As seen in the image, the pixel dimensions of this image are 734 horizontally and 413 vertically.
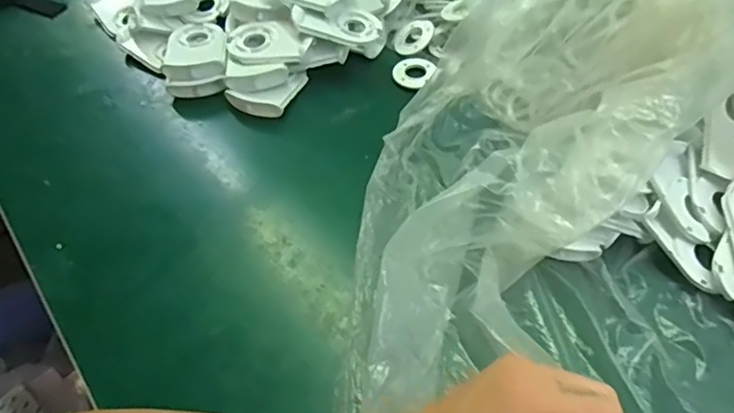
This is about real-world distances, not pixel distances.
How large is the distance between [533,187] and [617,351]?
126 mm

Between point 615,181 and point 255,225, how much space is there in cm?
27.4

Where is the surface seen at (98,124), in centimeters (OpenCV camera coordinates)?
(-24.8, -7.6, 53.6)

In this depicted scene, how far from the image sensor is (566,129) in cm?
40.6

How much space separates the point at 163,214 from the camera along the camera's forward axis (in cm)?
46.8

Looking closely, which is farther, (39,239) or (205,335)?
(39,239)

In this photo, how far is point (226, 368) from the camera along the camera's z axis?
38.7 centimetres

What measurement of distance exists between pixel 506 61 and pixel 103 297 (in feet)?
1.168

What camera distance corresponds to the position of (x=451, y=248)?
15.88 inches

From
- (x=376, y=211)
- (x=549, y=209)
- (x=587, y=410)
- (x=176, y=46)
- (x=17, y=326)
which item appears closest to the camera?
(x=587, y=410)

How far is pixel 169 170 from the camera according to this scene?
49.5 cm

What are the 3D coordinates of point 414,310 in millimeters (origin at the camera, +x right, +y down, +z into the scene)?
(33, 71, 383)

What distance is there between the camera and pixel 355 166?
0.500 metres

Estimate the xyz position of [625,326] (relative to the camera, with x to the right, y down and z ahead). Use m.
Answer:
(0.180, 0.084, 0.383)

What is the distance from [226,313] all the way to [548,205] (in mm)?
240

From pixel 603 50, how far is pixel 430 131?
15.4 centimetres

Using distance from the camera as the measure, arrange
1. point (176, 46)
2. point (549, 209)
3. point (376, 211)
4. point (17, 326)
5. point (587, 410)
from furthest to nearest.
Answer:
point (17, 326)
point (176, 46)
point (376, 211)
point (549, 209)
point (587, 410)

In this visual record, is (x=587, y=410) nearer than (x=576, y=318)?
Yes

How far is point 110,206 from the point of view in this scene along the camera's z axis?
1.539 ft

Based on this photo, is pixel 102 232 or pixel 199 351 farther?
pixel 102 232

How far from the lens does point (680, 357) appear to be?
1.232ft

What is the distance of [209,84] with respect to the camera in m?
0.554

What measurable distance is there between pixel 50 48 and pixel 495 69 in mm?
475
